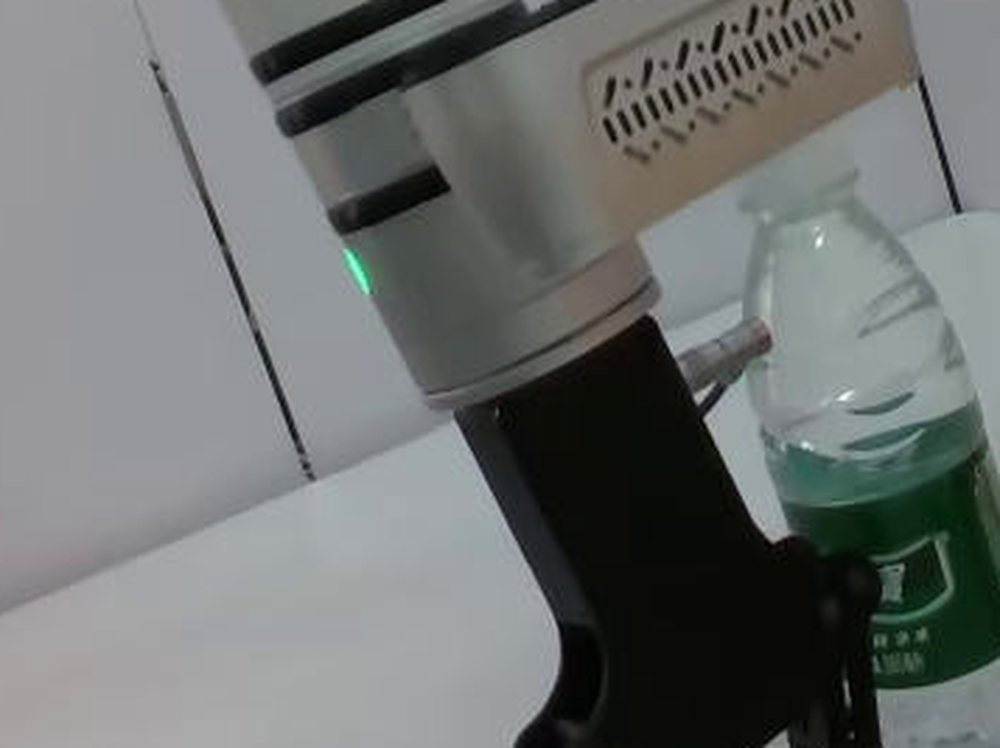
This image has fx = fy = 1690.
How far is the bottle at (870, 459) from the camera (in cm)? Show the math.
Real span ~ 5.6 cm
Edges: (777, 486), (982, 427)
Span in the image = sqrt((982 - 777)**2 + (486 - 427)**2) = 213 px
Distance from the camera = focal length * real span / span in the image = 1690 * 5.6 / 213 = 44.4 cm
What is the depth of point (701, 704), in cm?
35.0
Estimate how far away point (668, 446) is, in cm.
34.9
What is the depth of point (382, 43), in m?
0.331
